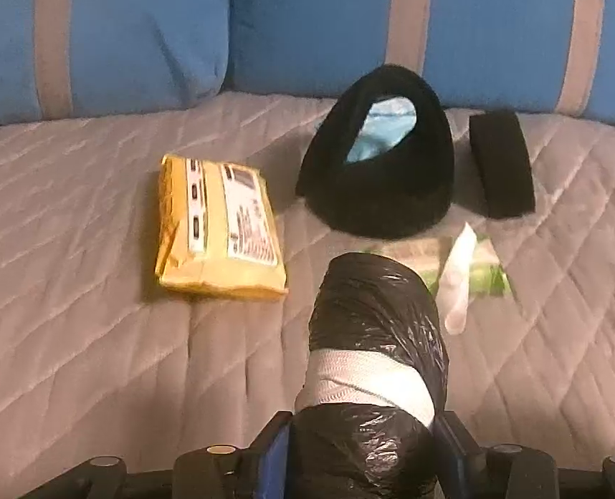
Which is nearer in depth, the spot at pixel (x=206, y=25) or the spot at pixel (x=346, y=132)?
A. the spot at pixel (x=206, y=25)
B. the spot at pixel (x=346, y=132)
B. the spot at pixel (x=346, y=132)
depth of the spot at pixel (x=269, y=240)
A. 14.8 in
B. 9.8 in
A. 14.8 in
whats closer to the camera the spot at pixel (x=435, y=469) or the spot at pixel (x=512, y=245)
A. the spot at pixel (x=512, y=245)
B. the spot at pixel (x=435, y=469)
B. the spot at pixel (x=435, y=469)
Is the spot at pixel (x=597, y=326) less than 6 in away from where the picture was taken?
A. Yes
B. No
B. No
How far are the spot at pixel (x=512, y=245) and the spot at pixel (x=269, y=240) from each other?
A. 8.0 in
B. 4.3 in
A. 8.0 in
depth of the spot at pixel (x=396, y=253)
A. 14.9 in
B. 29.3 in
A. 14.9 in
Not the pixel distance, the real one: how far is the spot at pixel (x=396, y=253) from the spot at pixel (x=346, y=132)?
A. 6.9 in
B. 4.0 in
B. 4.0 in
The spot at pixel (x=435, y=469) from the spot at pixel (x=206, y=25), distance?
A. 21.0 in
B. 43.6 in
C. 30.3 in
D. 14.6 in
A. 21.0 in
